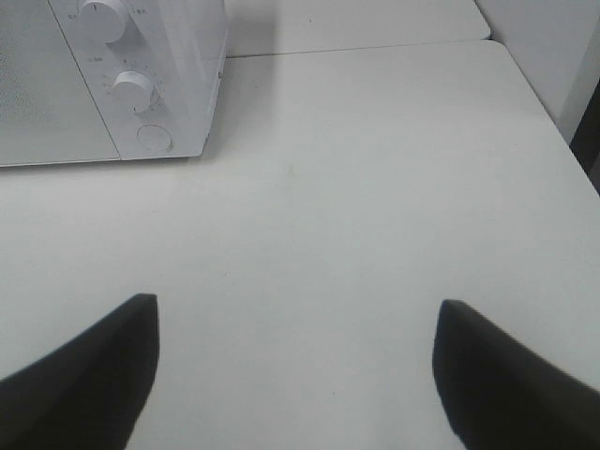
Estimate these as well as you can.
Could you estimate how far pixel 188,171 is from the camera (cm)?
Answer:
Roughly 53.3 cm.
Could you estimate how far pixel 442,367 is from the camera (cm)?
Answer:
Roughly 11.7 cm.
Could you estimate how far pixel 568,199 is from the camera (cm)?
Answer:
Roughly 44.2 cm.
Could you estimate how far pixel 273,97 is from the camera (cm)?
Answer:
Roughly 60.7 cm.
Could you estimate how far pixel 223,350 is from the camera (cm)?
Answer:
Roughly 37.9 cm.
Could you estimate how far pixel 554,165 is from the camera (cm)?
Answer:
Roughly 47.4 cm.
